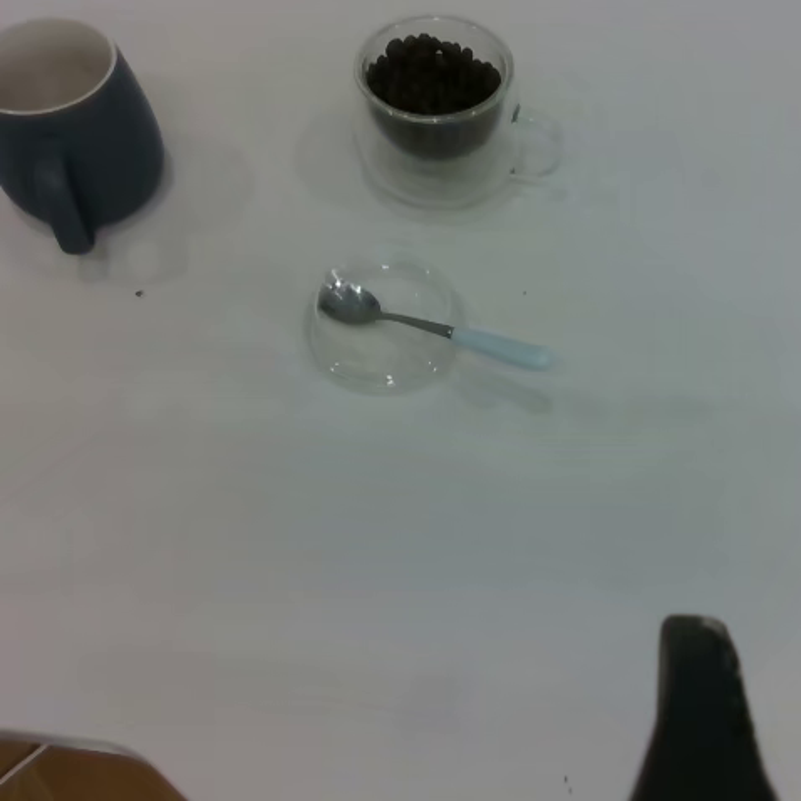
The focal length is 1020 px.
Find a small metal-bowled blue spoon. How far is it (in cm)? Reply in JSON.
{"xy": [344, 302], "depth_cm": 56.4}
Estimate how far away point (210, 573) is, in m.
0.49
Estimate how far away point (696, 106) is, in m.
0.67
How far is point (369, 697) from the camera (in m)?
0.46
